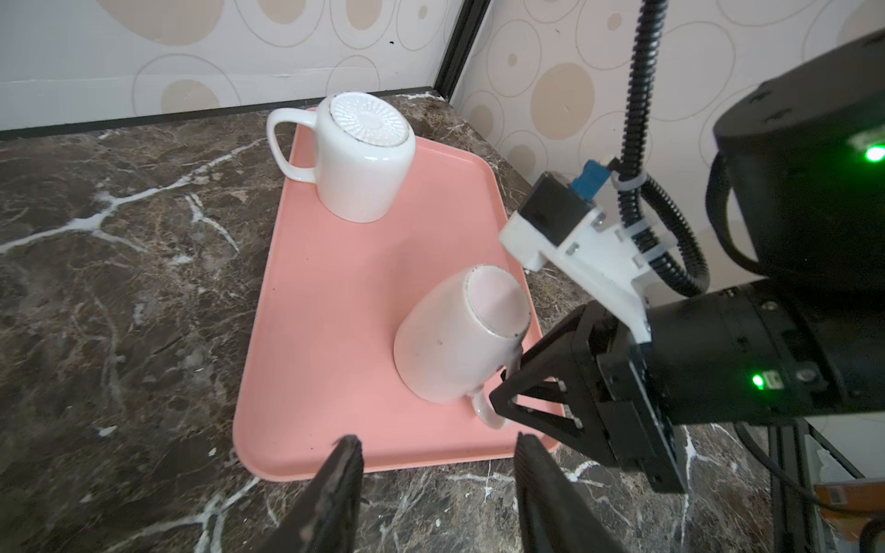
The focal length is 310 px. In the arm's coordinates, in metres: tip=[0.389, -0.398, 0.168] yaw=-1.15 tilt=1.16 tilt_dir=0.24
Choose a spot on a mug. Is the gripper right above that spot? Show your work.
Mug: at (455, 354)
Where the gripper would land: (350, 501)
Offset right in the image ~ 0.046 m
Offset up in the image ~ 0.073 m
Image right, in the arm's axes = (cos(yaw), sin(yaw)) = (cos(-1.15), sin(-1.15)) = (0.408, -0.913)
Image up, in the arm's axes = (-sin(yaw), cos(yaw)) = (0.913, 0.408)
Move = offset right * image right + offset up * image up = 0.046 * (0.408, -0.913) + 0.073 * (0.913, 0.408) = (0.085, -0.012) m
Target = tip + move = (0.389, -0.398) + (0.085, -0.012) = (0.474, -0.410) m
Distance to move = sqrt(0.085**2 + (-0.012)**2) = 0.086 m
Lined up (within 0.02 m)? 0.086 >= 0.02, so no
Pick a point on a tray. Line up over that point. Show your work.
Tray: at (335, 296)
Where the gripper would land: (350, 501)
Offset right in the image ~ -0.036 m
Offset up in the image ~ 0.140 m
Image right, in the arm's axes = (cos(yaw), sin(yaw)) = (cos(-1.15), sin(-1.15)) = (0.408, -0.913)
Image up, in the arm's axes = (-sin(yaw), cos(yaw)) = (0.913, 0.408)
Move = offset right * image right + offset up * image up = -0.036 * (0.408, -0.913) + 0.140 * (0.913, 0.408) = (0.113, 0.090) m
Target = tip + move = (0.389, -0.398) + (0.113, 0.090) = (0.502, -0.308) m
Distance to move = sqrt(0.113**2 + 0.090**2) = 0.144 m
Lined up before the move (within 0.02 m)? 0.144 >= 0.02, so no
